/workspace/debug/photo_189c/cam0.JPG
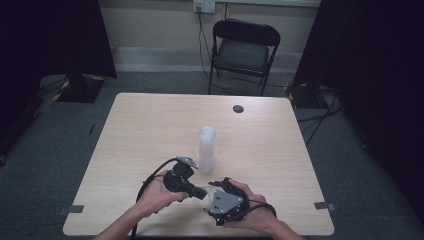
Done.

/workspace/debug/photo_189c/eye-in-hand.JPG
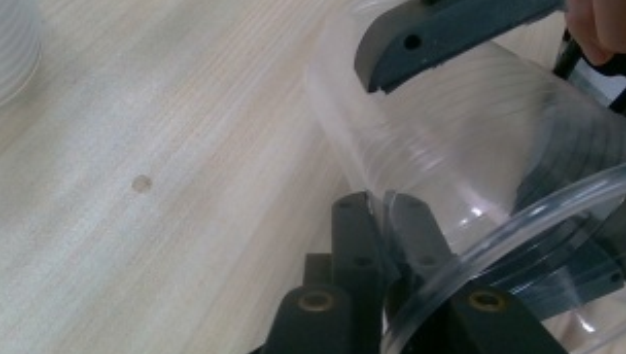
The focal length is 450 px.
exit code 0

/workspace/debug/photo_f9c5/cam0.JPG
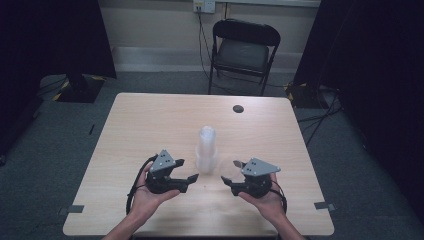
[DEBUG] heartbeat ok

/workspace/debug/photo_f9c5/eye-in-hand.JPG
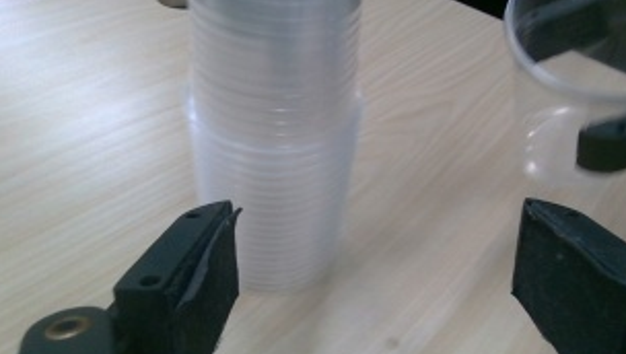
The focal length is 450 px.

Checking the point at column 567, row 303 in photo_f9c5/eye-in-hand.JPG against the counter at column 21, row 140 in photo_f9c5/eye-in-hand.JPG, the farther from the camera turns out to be the counter at column 21, row 140 in photo_f9c5/eye-in-hand.JPG.
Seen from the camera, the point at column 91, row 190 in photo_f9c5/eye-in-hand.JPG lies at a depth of 0.261 metres.
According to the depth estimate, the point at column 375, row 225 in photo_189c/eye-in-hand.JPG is 0.097 metres from the camera.
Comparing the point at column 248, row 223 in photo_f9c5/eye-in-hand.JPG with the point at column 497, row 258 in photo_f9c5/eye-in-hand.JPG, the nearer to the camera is the point at column 248, row 223 in photo_f9c5/eye-in-hand.JPG.
